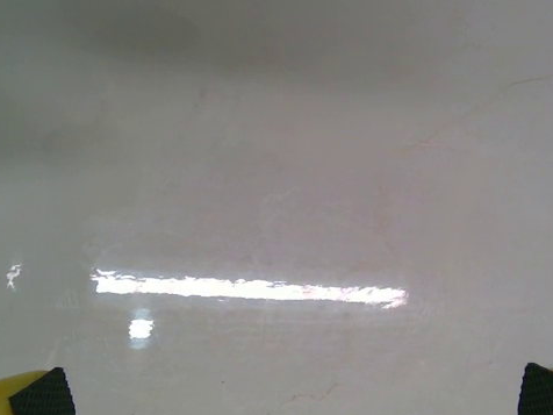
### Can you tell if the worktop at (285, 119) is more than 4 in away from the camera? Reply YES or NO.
YES

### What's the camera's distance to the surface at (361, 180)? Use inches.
6.7 in

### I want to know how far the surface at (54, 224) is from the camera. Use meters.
0.151 m

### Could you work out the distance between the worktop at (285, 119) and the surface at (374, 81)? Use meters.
0.034 m

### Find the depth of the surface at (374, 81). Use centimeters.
16.1 cm

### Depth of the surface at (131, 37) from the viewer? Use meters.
0.140 m

